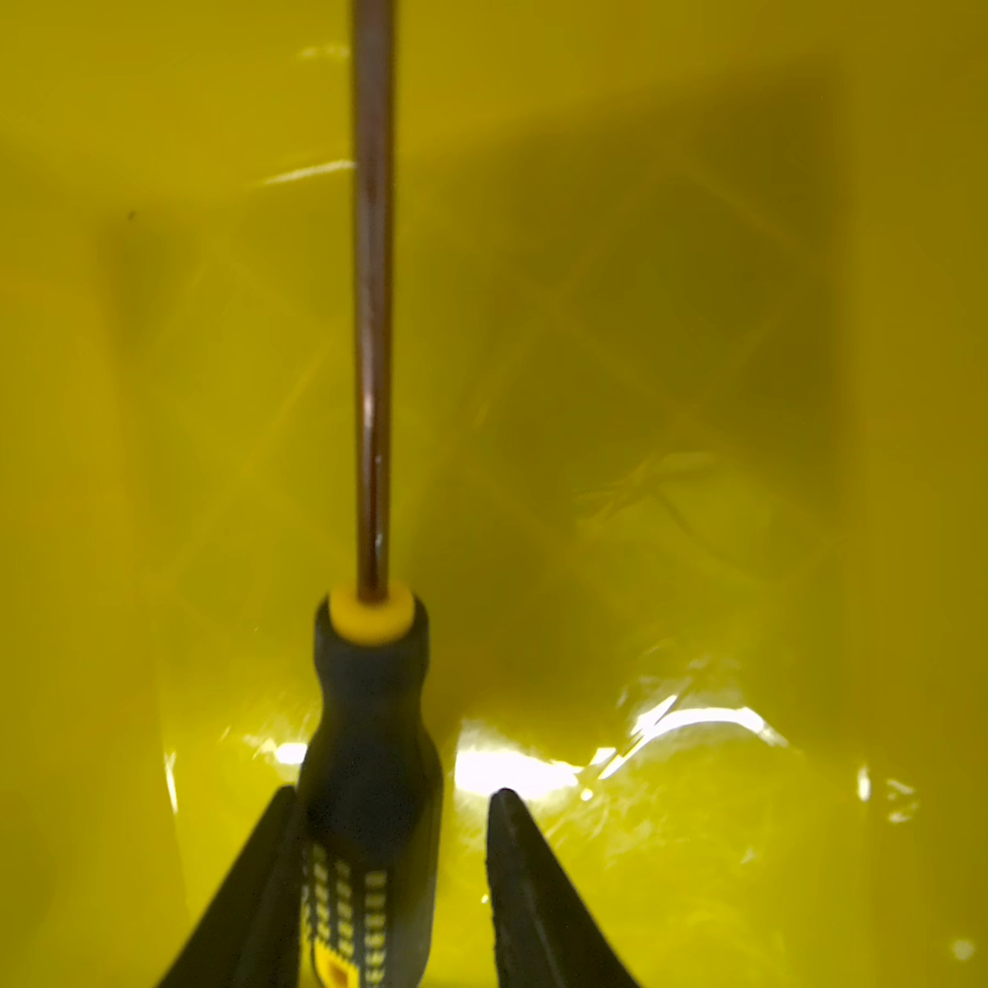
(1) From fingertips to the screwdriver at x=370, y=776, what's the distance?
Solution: Estimated at 0.7 inches.
